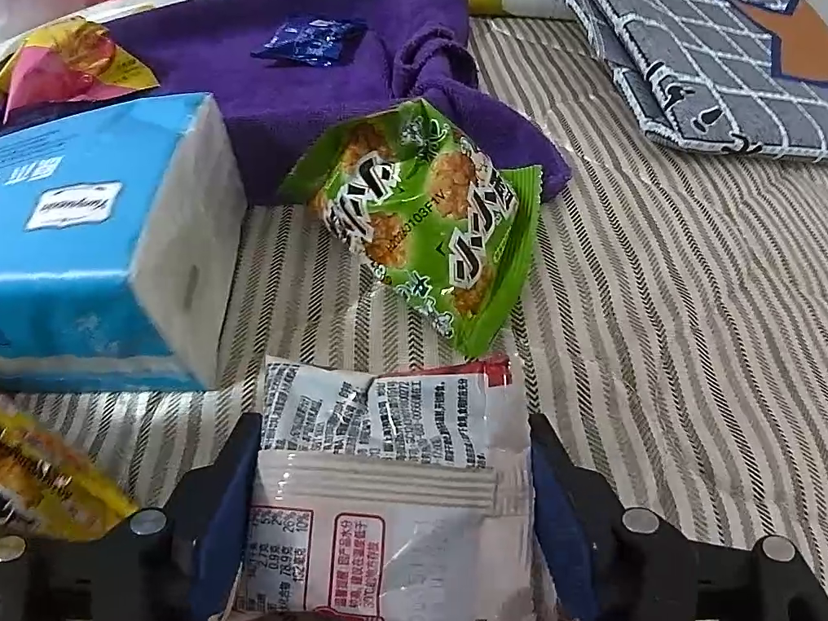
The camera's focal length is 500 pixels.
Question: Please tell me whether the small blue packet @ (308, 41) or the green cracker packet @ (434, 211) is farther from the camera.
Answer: The small blue packet

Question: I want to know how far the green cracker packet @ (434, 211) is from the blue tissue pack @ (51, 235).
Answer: About 10.1 cm

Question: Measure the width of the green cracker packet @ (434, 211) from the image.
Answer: About 4.9 cm

